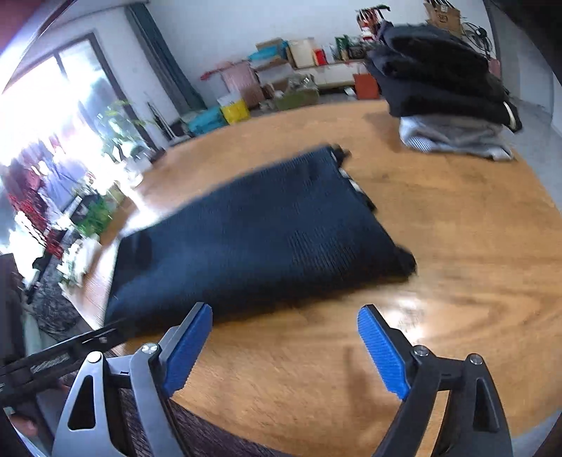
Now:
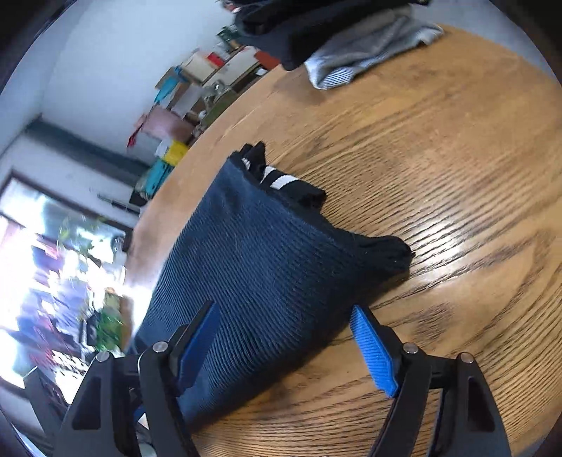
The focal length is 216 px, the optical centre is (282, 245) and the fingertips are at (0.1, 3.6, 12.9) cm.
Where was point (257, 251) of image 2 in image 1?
[317, 211]
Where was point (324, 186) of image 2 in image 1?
[375, 203]
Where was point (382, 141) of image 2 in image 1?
[425, 200]
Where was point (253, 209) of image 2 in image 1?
[326, 187]
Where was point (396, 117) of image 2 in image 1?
[442, 191]
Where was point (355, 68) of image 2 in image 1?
[435, 144]
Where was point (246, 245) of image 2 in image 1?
[309, 204]
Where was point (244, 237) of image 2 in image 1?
[310, 198]
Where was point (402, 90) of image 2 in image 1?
[456, 178]
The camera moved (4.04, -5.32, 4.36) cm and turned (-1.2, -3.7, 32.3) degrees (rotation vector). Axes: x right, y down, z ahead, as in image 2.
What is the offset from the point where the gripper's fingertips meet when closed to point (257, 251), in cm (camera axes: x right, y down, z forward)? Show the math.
Match in image 1: (317, 211)
Lens distortion: small
Without the rotation = (317, 211) rotated by (1.2, 3.7, -32.3) degrees = (306, 189)
Disparity in y = 189 - 251 = -62 px
Pixels from centre = 189 - 245 = -56 px
Depth = (focal length × move down - pixels from centre × move ahead) / disparity = (216 × (-5.32) - (-56) × 4.36) / (-62) = (-1149.12 - (-244.16)) / (-62) = -904.96 / (-62) = 14.6 cm
Right of the camera = (x - centre x) × depth / focal length = (257 - 282) × 14.6 / 216 = -1.7 cm
Down from the camera = (y - centre y) × depth / focal length = (251 - 245) × 14.6 / 216 = 0.4 cm
Offset = (right, down, depth) - fingertips = (-1.7, 0.4, 14.6) - (0.1, 3.6, 12.9) = (-1.8, -3.2, 1.7) cm
Between the fingers? no
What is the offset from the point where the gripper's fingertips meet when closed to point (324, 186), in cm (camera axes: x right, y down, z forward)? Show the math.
Match in image 1: (375, 203)
Lens distortion: too large to triangulate
Estimated depth ≈ 16.8 cm
Right of the camera ≈ 3.4 cm
Down from the camera ≈ -4.8 cm
Offset = (right, down, depth) - fingertips = (3.4, -4.8, 16.8) - (0.1, 3.6, 12.9) = (3.3, -8.4, 3.9) cm
Between the fingers? no
